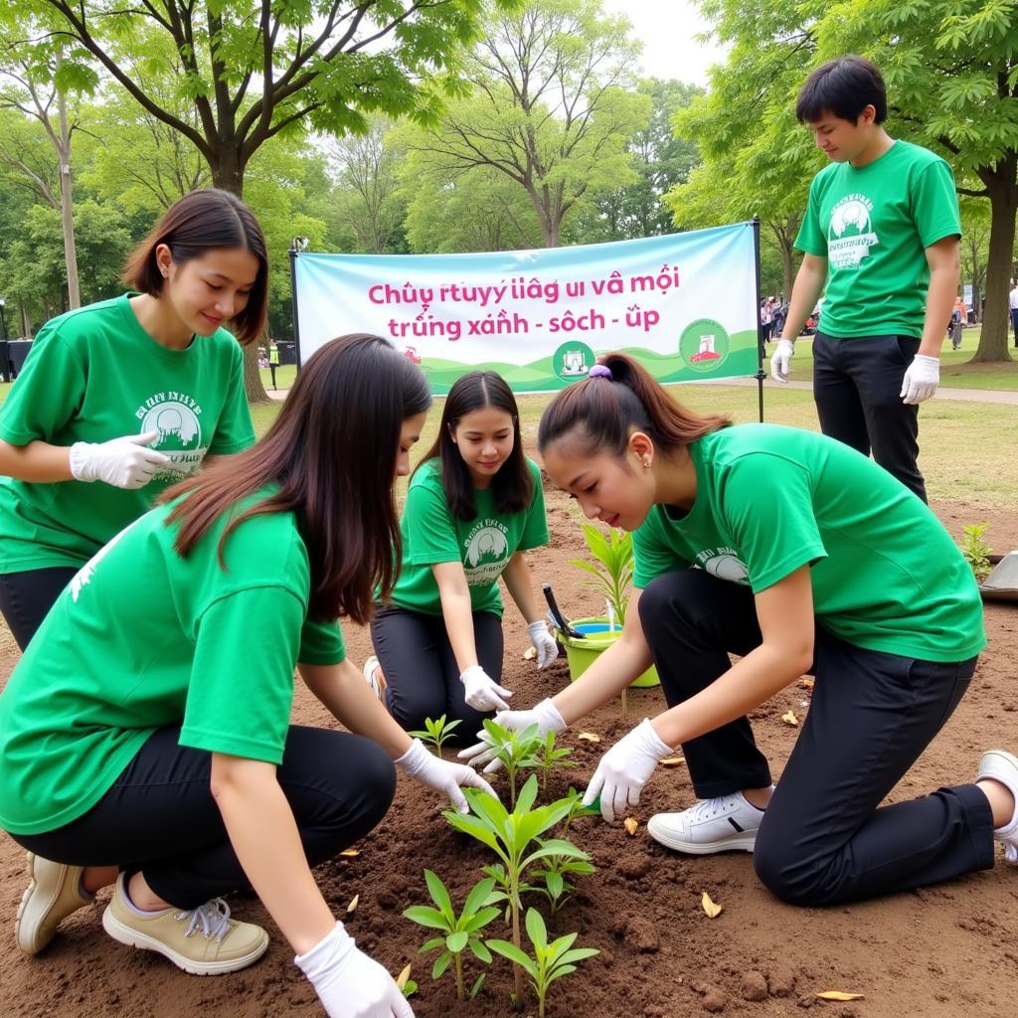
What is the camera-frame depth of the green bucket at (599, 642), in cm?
303.7
